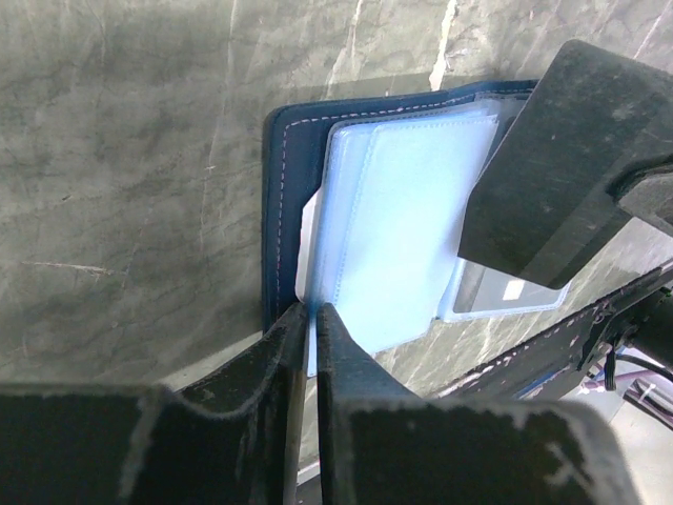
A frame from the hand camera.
Work out how far point (480,328) is from the camera's viewpoint. [inches] A rough figure will do.
Somewhere near 10 inches.
In this photo, does point (657,251) lie less than 7 inches from the point the shot was taken from?
no
Checking: how far is point (6,365) from my camera right now? [inches] A rough figure will do.
That's 4 inches.
For this image, determine the depth of point (65,370). [inches] A rough figure will do.
It's about 4 inches away.
distance point (53,350) and point (462,253)
[inches] A rough figure will do.
About 5 inches.
For this photo, is point (582,99) or point (53,350) closer to the camera?
Point (53,350) is closer.
Let me check the distance from point (657,251) to point (65,370). [inches] A rough figure will do.
approx 18 inches
Give me the depth of point (462,253). [inches] A rough figure will do.
Maybe 7 inches.
